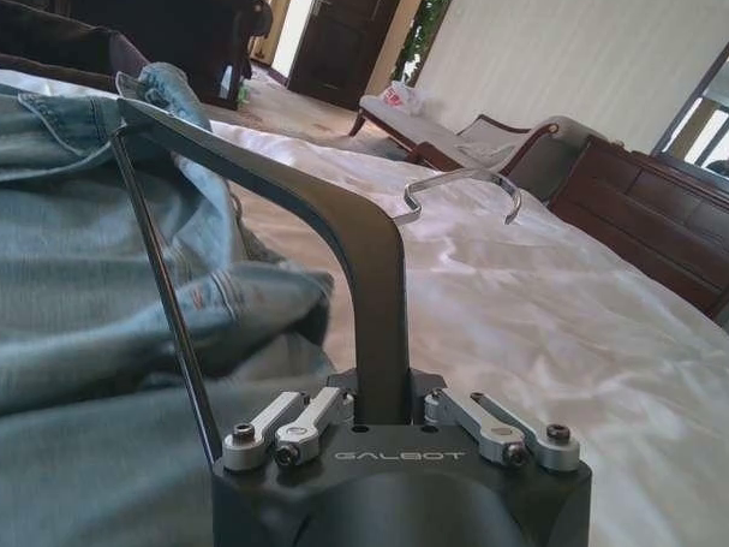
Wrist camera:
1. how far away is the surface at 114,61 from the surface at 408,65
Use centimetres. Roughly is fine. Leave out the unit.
487
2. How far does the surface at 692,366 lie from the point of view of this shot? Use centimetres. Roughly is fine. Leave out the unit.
91
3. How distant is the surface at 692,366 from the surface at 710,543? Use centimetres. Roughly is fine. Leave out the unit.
56
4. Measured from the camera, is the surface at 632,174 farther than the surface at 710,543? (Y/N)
Y
